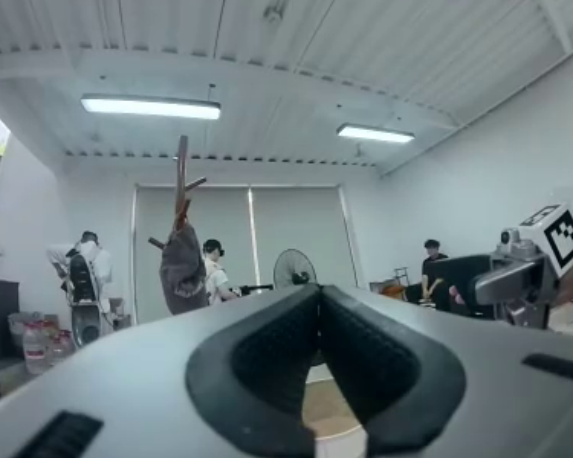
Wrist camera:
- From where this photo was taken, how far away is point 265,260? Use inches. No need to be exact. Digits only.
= 147
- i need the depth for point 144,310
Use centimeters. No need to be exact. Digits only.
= 309
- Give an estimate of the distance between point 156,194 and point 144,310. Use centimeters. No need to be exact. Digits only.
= 171
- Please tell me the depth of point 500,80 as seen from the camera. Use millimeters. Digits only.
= 1836
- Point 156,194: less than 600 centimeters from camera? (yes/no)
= yes
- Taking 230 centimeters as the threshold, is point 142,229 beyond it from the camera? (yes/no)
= yes
